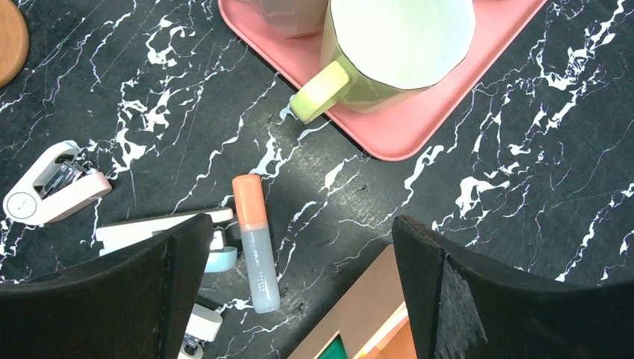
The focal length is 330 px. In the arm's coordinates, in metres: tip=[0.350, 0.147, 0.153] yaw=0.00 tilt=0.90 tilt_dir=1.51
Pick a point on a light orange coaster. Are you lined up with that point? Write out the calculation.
Light orange coaster: at (19, 45)
Spot straight below the gripper: (295, 206)
Offset right in the picture ~ -0.221 m
Offset up in the picture ~ 0.134 m
Picture right, in the arm's axes = (cos(yaw), sin(yaw)) = (cos(0.00), sin(0.00)) = (1.000, 0.000)
Picture up, in the arm's axes = (-sin(yaw), cos(yaw)) = (0.000, 1.000)
Move = offset right * picture right + offset up * picture up = -0.221 * (1.000, 0.000) + 0.134 * (0.000, 1.000) = (-0.221, 0.134) m
New position = tip + move = (0.350, 0.147) + (-0.221, 0.134) = (0.129, 0.281) m
Distance to move = sqrt((-0.221)**2 + 0.134**2) = 0.258 m
Lined up (within 0.02 m)? 0.258 >= 0.02, so no
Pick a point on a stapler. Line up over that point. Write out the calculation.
Stapler: at (58, 187)
Spot straight below the gripper: (295, 206)
Offset right in the picture ~ -0.185 m
Offset up in the picture ~ 0.019 m
Picture right, in the arm's axes = (cos(yaw), sin(yaw)) = (cos(0.00), sin(0.00)) = (1.000, 0.000)
Picture up, in the arm's axes = (-sin(yaw), cos(yaw)) = (0.000, 1.000)
Move = offset right * picture right + offset up * picture up = -0.185 * (1.000, 0.000) + 0.019 * (0.000, 1.000) = (-0.185, 0.019) m
New position = tip + move = (0.350, 0.147) + (-0.185, 0.019) = (0.165, 0.166) m
Distance to move = sqrt((-0.185)**2 + 0.019**2) = 0.186 m
Lined up before moving (within 0.02 m)? 0.186 >= 0.02, so no
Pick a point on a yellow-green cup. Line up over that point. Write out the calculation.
Yellow-green cup: at (397, 41)
Spot straight below the gripper: (295, 206)
Offset right in the picture ~ 0.054 m
Offset up in the picture ~ 0.095 m
Picture right, in the arm's axes = (cos(yaw), sin(yaw)) = (cos(0.00), sin(0.00)) = (1.000, 0.000)
Picture up, in the arm's axes = (-sin(yaw), cos(yaw)) = (0.000, 1.000)
Move = offset right * picture right + offset up * picture up = 0.054 * (1.000, 0.000) + 0.095 * (0.000, 1.000) = (0.054, 0.095) m
New position = tip + move = (0.350, 0.147) + (0.054, 0.095) = (0.404, 0.242) m
Distance to move = sqrt(0.054**2 + 0.095**2) = 0.109 m
Lined up before moving (within 0.02 m)? 0.109 >= 0.02, so no
